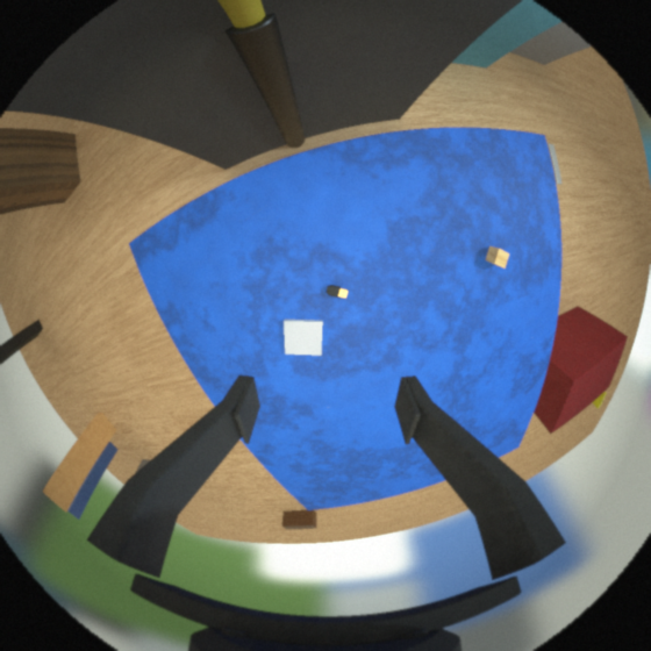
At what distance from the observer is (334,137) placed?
84.0 cm

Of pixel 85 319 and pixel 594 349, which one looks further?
pixel 85 319

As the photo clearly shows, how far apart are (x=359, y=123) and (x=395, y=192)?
0.859 metres

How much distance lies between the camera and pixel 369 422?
48.4cm

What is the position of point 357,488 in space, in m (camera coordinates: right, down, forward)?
(0.100, 0.509, 0.623)

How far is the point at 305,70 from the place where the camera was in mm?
337

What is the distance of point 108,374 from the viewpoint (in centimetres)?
139.5

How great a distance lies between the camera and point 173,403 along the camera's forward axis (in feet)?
4.879

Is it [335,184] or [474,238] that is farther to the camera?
[474,238]

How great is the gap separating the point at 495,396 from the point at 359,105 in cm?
102.4

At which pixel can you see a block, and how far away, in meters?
(496,257), 0.308 meters

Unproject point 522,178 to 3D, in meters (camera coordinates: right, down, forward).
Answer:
(0.353, -0.263, 0.267)

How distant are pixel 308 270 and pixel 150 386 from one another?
5.777 ft

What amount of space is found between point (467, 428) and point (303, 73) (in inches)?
39.37

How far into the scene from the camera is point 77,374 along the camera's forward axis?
1421 millimetres

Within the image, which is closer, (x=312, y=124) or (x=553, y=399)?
(x=312, y=124)

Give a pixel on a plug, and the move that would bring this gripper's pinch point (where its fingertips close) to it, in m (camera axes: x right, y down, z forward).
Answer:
[336, 291], offset (0.015, -0.080, 0.251)

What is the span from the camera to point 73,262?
99.1 cm

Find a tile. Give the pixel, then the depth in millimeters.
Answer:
(302, 336), 384 millimeters

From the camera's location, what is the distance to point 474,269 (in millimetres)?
344
